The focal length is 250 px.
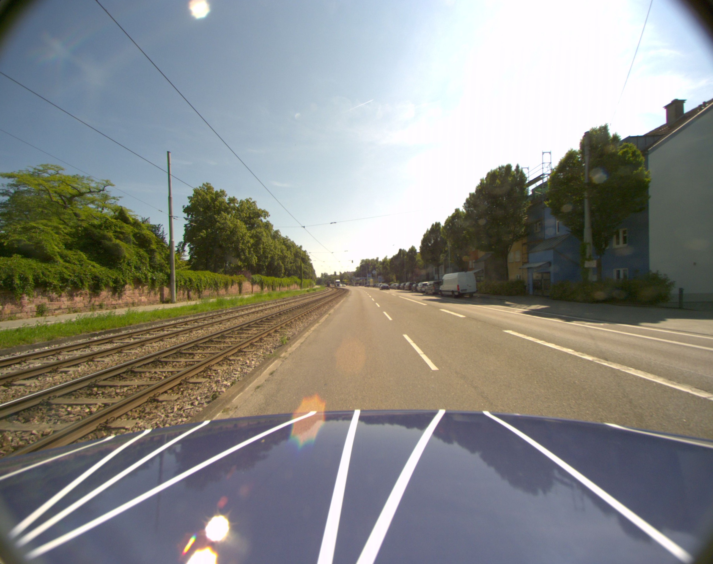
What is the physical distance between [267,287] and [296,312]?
3049 centimetres

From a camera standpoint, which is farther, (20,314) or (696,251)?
(696,251)

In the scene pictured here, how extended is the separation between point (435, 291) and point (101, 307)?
3187 cm

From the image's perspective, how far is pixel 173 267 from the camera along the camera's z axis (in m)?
22.3

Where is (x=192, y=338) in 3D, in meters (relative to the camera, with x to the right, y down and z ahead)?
(-5.60, 1.79, 8.46)

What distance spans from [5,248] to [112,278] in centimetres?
410

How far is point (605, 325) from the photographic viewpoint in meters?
9.54

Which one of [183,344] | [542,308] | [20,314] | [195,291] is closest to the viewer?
[183,344]

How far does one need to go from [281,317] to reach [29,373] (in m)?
8.74

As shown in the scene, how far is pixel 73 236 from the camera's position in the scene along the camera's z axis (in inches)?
554

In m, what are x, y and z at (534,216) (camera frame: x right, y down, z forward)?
(18.19, -7.04, 25.75)

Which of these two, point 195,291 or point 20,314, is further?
point 195,291

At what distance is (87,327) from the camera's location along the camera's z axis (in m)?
8.52

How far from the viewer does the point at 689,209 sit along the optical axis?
50.3 ft

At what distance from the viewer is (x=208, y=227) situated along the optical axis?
34.9 metres

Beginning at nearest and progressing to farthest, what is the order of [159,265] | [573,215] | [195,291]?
1. [573,215]
2. [159,265]
3. [195,291]

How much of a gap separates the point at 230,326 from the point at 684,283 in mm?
25991

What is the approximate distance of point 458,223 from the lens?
36105 mm

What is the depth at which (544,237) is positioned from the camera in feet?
80.1

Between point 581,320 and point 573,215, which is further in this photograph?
point 573,215

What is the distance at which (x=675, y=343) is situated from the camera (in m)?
6.46

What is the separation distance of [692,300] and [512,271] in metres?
14.7

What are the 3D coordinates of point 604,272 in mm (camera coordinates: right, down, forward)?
(16079, -828, 16339)
